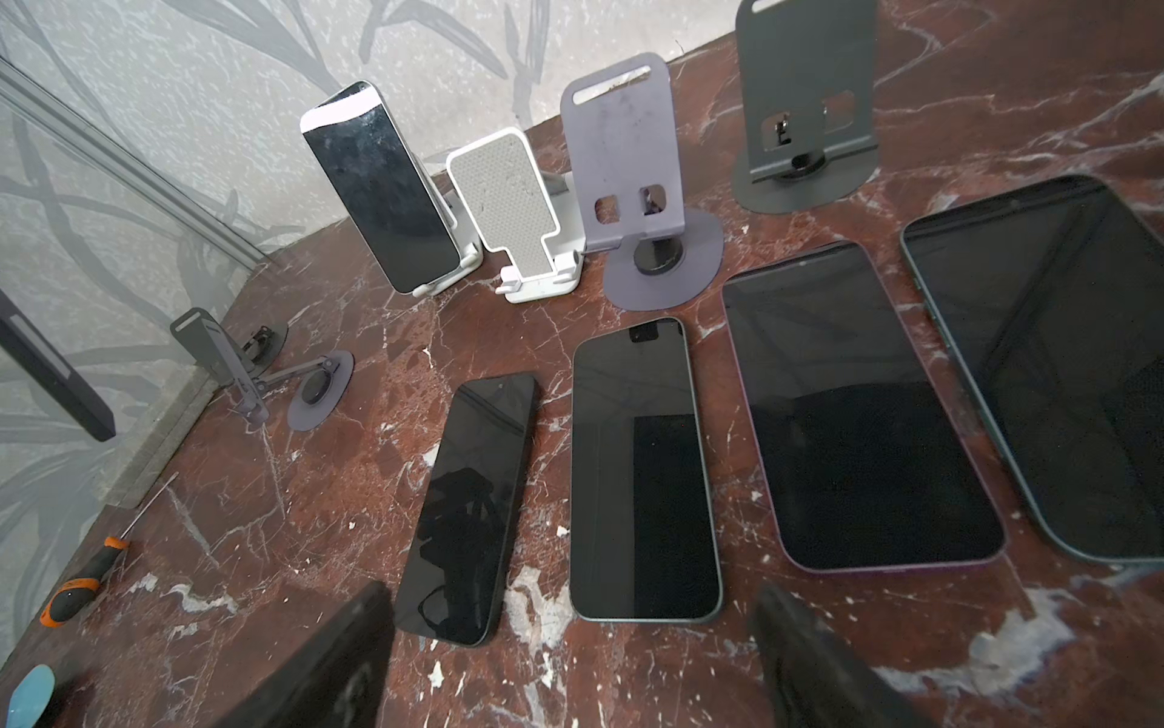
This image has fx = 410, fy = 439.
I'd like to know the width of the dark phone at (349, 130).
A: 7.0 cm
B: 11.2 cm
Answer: A
